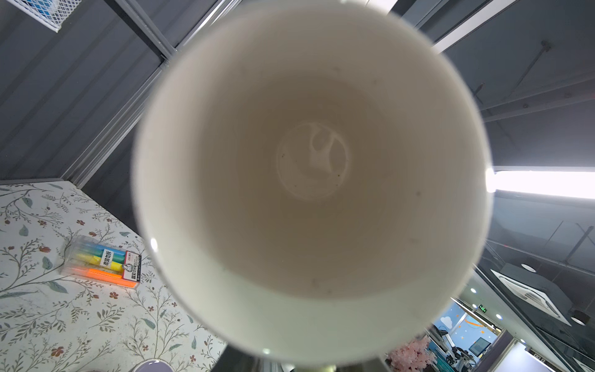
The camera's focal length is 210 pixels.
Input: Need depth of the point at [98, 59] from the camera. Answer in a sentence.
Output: From where the picture was taken, the point at [98, 59] is about 465 mm away.
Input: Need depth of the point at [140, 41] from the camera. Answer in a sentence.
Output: From where the picture was taken, the point at [140, 41] is about 516 mm away.
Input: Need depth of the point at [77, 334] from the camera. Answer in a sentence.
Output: From where the picture was taken, the point at [77, 334] is about 346 mm away.
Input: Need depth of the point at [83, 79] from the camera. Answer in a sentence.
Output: From where the picture was taken, the point at [83, 79] is about 468 mm away.
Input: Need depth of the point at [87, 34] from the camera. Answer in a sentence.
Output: From where the picture was taken, the point at [87, 34] is about 416 mm away.
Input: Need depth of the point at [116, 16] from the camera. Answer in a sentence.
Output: From where the picture was taken, the point at [116, 16] is about 436 mm away.
